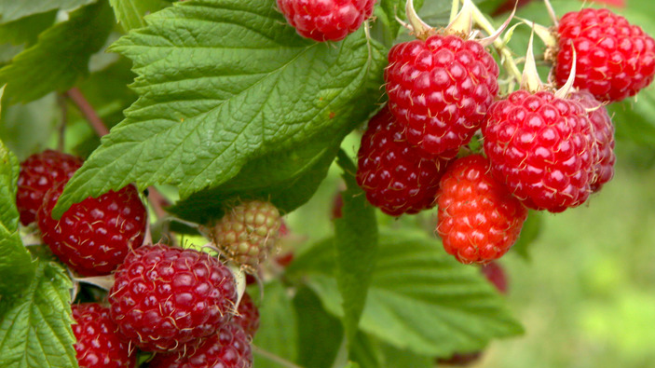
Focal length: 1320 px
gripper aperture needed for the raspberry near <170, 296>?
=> Roughly 1.7 cm.
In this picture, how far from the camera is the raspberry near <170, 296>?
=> 21.6 cm.
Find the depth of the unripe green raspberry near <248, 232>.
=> About 22.8 cm.
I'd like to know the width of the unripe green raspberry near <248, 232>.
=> roughly 1.2 cm
